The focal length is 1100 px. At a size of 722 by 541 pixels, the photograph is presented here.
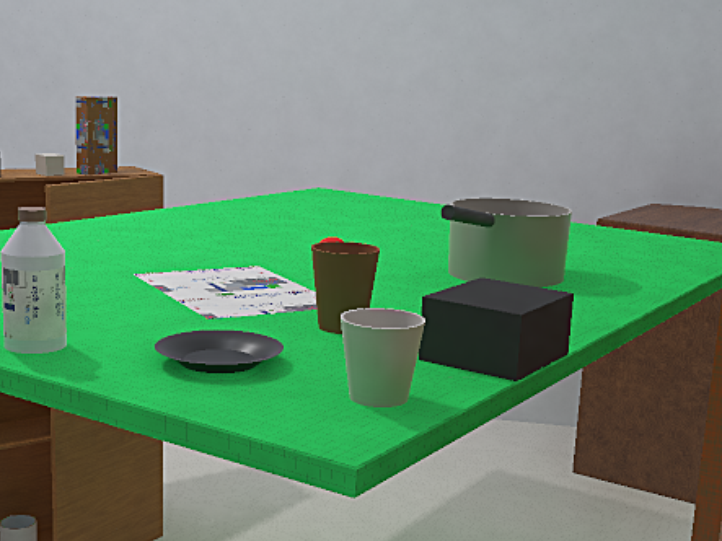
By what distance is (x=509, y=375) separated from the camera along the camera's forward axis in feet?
4.056

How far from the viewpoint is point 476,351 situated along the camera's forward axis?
1255 millimetres

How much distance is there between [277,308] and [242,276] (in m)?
0.216

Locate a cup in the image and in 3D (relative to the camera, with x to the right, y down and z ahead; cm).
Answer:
[380,354], at (2.0, 8.5, 110.3)

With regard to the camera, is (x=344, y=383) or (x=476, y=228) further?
(x=476, y=228)

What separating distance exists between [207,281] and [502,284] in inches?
20.06

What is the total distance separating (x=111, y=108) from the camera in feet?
8.540

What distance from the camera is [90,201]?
8.099 feet

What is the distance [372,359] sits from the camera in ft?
3.628

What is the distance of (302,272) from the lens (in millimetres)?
1767

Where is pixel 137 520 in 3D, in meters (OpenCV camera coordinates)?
(-0.559, 0.628, 2.747)

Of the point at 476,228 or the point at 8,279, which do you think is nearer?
the point at 8,279

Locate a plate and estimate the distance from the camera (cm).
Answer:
(219, 349), 129.4 cm

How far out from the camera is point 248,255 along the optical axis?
189.3 cm

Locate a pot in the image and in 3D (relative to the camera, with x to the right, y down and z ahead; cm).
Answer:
[507,240], at (23.1, -4.7, 171.8)

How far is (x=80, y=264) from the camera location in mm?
1748

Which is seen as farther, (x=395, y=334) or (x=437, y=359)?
(x=437, y=359)

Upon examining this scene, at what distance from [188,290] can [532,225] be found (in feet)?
1.772

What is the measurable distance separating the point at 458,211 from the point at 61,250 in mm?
580

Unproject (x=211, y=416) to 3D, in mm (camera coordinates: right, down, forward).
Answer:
(-147, 143, 1075)
